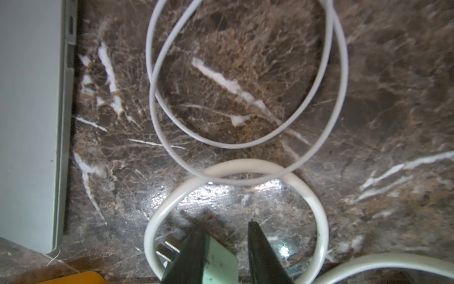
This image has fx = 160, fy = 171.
Relative to the gripper, where exactly is the silver laptop: left/right, above/below, ahead/behind?
a. left 9.6 centimeters, down 10.0 centimeters, forward 3.3 centimeters
b. right 9.6 centimeters, up 10.0 centimeters, forward 3.3 centimeters
c. right 9.6 centimeters, down 10.0 centimeters, forward 3.3 centimeters
d. left 9.6 centimeters, up 10.0 centimeters, forward 3.3 centimeters
Answer: d
